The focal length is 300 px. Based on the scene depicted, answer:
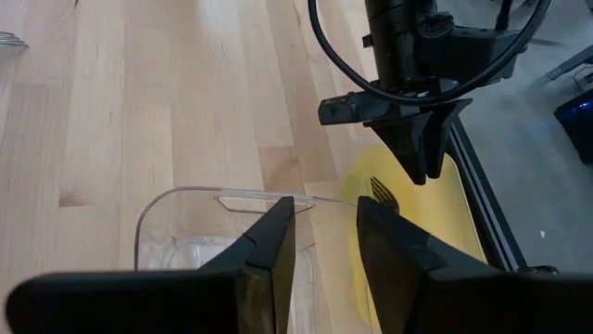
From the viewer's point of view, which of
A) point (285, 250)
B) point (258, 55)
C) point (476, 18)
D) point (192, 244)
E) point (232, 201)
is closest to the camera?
point (285, 250)

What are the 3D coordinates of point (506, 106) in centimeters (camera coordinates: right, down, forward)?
(164.9, -48.7, 233.2)

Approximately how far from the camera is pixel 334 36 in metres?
0.482

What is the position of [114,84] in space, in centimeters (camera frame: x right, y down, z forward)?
(-19.8, -9.1, 32.3)

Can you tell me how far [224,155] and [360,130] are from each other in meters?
0.192

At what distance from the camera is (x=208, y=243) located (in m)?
0.288

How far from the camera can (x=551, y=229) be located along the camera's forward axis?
1916 millimetres

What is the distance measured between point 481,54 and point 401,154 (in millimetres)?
104

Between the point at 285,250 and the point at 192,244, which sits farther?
the point at 192,244

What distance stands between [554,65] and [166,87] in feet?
12.600

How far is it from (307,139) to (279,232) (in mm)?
307

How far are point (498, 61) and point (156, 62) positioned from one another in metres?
0.343

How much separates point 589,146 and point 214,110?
318.6cm

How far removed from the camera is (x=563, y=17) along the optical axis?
136.86 inches

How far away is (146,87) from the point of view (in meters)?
0.335

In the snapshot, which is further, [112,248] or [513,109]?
[513,109]

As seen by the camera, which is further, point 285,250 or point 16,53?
point 16,53

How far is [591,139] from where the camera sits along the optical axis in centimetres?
236.8

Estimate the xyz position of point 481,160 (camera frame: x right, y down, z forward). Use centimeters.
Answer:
(121.8, -5.5, 196.0)

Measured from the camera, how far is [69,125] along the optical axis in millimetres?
290

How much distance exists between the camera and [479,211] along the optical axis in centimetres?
40.9

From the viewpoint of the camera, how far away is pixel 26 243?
241 mm

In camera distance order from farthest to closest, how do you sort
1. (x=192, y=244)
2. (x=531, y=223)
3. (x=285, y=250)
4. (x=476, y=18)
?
(x=476, y=18) > (x=531, y=223) > (x=192, y=244) > (x=285, y=250)
